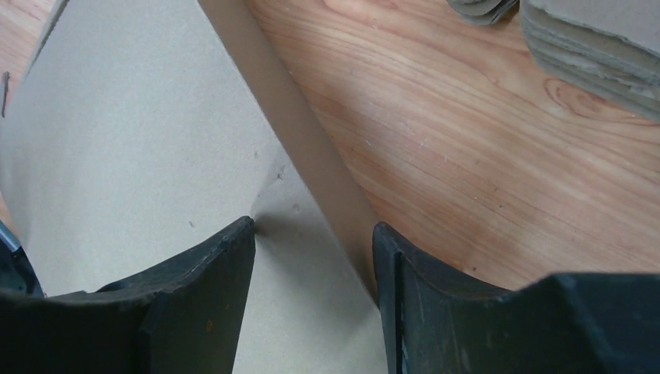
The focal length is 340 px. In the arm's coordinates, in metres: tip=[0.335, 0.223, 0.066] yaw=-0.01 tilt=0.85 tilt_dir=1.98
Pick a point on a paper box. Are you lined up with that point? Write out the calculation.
Paper box: at (132, 116)
Spot straight below the gripper: (313, 225)
Offset right in the image ~ -0.100 m
Offset up in the image ~ 0.051 m
Image right, in the arm's axes = (cos(yaw), sin(yaw)) = (cos(-0.01), sin(-0.01)) = (1.000, -0.010)
Image up, in the arm's axes = (-sin(yaw), cos(yaw)) = (0.010, 1.000)
Move = offset right * image right + offset up * image up = -0.100 * (1.000, -0.010) + 0.051 * (0.010, 1.000) = (-0.099, 0.052) m
Target = tip + move = (0.335, 0.223) + (-0.099, 0.052) = (0.236, 0.275) m
Length of the move = sqrt((-0.099)**2 + 0.052**2) = 0.112 m
Lined up (within 0.02 m)? 0.112 >= 0.02, so no
